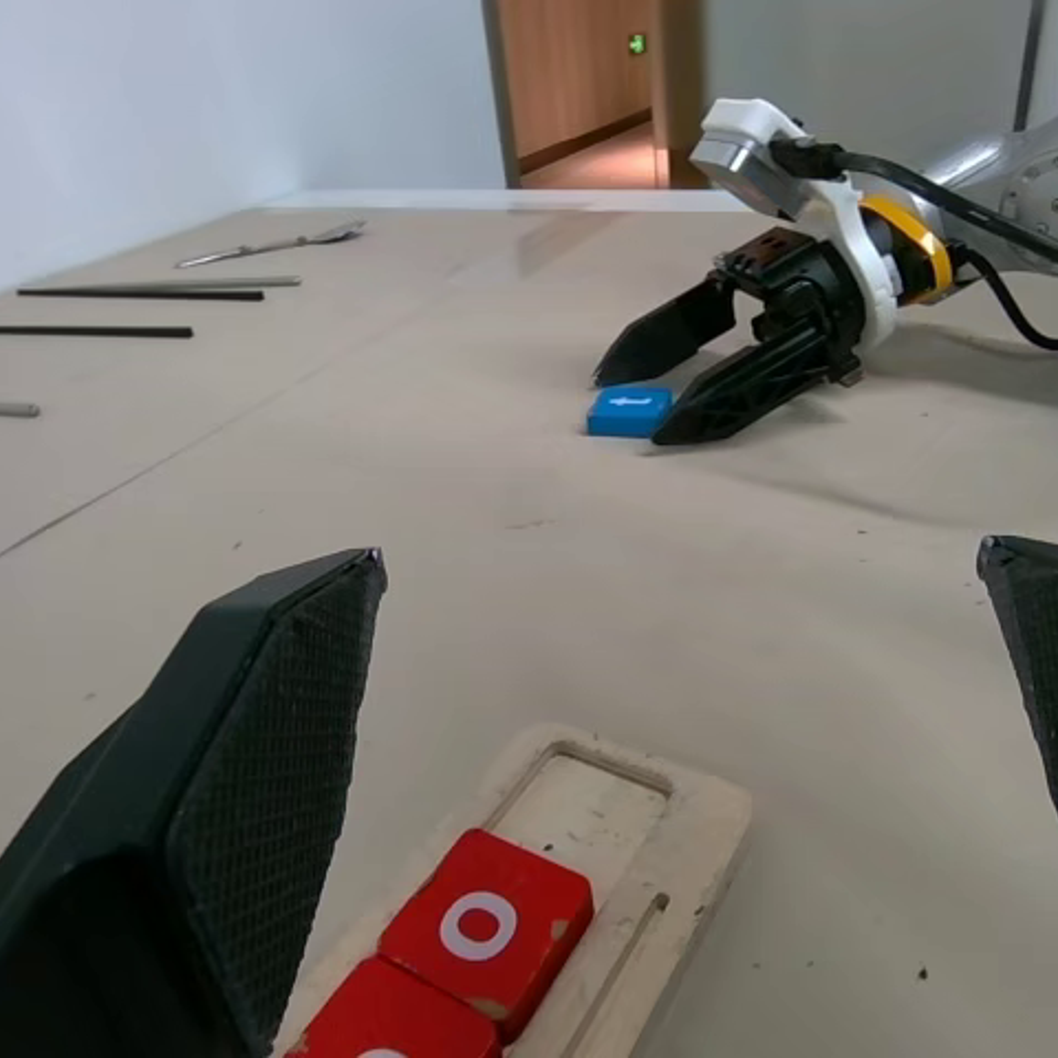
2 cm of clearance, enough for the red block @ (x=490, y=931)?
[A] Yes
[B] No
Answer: [B] No
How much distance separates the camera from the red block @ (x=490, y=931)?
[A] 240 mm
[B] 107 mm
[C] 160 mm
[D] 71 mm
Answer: [C] 160 mm
